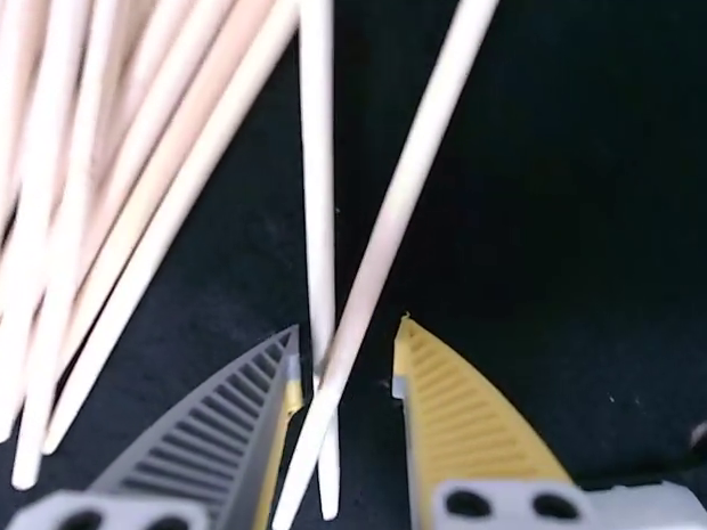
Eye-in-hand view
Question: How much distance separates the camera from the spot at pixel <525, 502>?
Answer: The spot at pixel <525, 502> sits about 7.3 centimeters away.

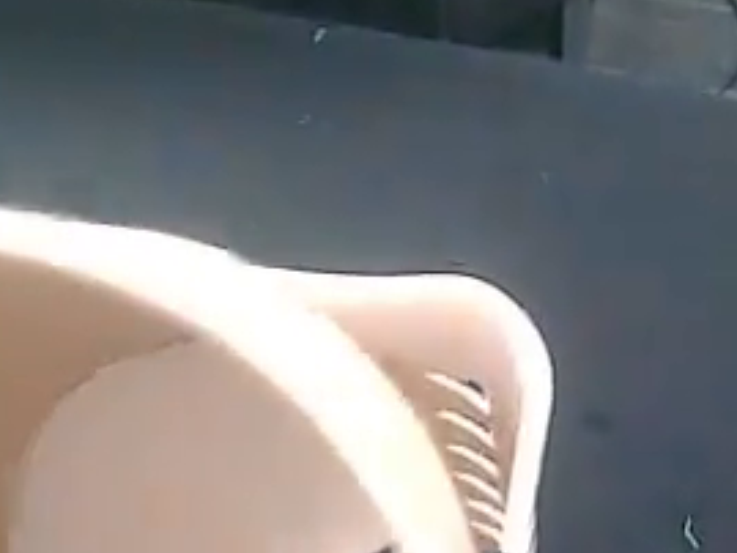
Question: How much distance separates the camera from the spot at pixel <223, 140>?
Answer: The spot at pixel <223, 140> sits about 40.3 centimeters away.

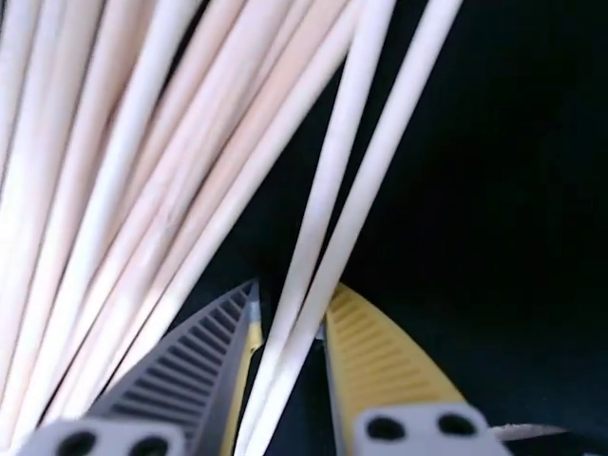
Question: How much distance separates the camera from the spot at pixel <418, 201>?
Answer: The spot at pixel <418, 201> sits about 11.1 centimeters away.

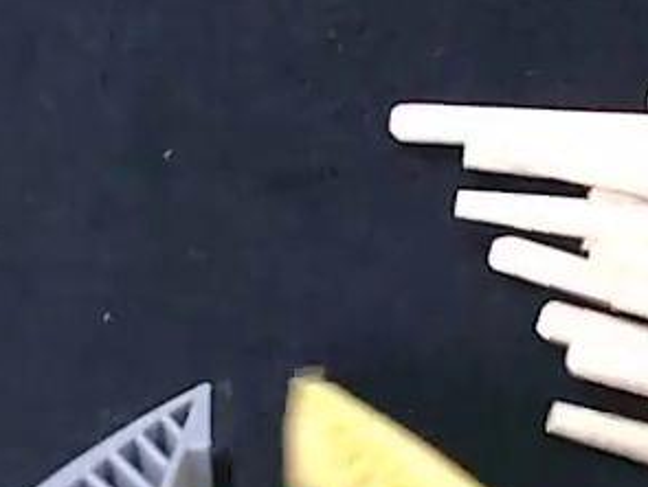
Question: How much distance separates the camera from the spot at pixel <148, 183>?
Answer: The spot at pixel <148, 183> sits about 15.8 centimeters away.

